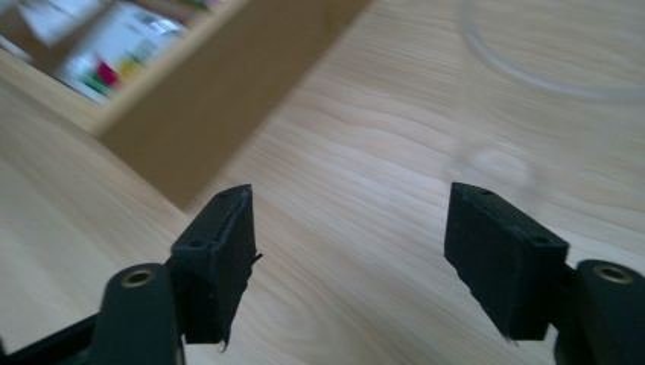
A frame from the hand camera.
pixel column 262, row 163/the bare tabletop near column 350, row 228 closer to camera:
bare tabletop near column 350, row 228
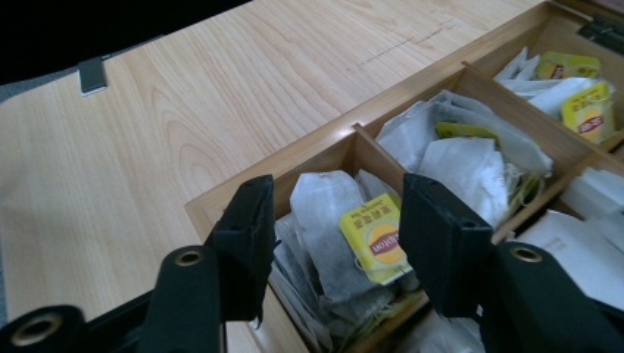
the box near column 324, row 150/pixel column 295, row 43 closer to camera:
box near column 324, row 150
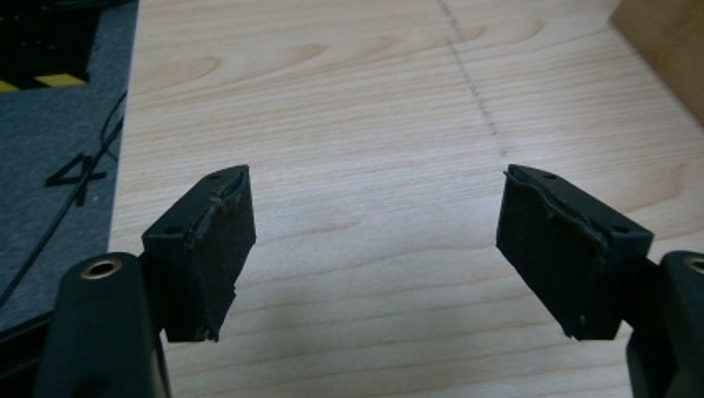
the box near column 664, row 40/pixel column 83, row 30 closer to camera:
box near column 664, row 40
